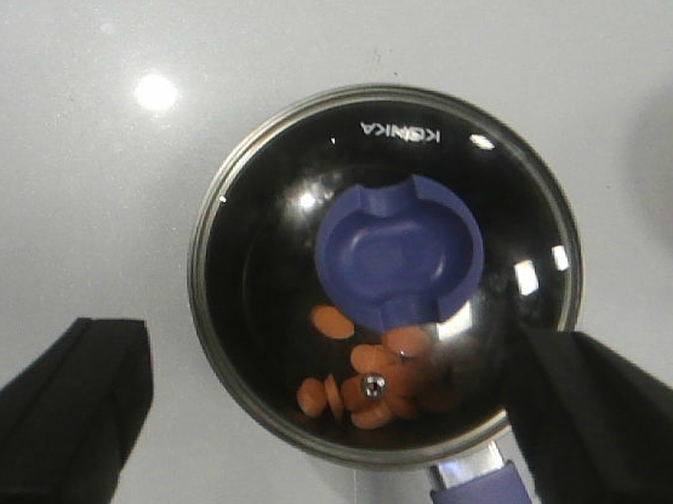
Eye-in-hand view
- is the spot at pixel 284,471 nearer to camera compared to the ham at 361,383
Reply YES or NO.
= NO
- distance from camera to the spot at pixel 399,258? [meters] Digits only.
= 0.22
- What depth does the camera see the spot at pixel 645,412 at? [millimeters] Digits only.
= 80
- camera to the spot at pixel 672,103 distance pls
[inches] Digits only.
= 15
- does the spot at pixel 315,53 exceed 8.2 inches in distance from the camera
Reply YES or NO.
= YES
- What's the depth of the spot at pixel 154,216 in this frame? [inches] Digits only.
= 14
